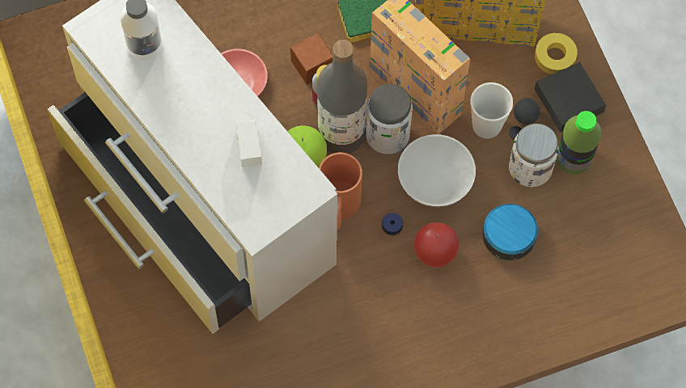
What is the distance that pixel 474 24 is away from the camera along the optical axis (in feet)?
9.542

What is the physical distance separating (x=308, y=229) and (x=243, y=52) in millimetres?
457

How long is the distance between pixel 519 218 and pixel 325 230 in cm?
34.6

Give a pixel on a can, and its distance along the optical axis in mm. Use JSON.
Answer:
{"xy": [510, 231], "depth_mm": 2798}

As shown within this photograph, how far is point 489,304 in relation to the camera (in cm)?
278.9

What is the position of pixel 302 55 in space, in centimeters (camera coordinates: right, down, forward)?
(-6.5, -22.4, 289.2)

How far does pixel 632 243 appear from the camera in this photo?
2829 mm

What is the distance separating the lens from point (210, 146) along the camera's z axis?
8.424 feet

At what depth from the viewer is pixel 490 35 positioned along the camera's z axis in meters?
2.937

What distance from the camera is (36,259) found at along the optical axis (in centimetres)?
345.2

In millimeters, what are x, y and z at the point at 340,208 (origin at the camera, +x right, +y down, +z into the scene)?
(-3, 23, 2750)

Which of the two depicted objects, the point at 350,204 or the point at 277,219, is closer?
the point at 277,219

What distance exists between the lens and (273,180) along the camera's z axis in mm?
2548

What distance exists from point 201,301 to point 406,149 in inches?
16.88

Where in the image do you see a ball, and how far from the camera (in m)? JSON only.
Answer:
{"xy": [527, 111], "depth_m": 2.870}

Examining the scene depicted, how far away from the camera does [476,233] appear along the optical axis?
9.297 ft

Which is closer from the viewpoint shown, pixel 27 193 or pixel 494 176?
pixel 494 176

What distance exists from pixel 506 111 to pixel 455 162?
114mm

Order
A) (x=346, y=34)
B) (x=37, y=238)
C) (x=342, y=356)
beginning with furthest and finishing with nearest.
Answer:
(x=37, y=238), (x=346, y=34), (x=342, y=356)
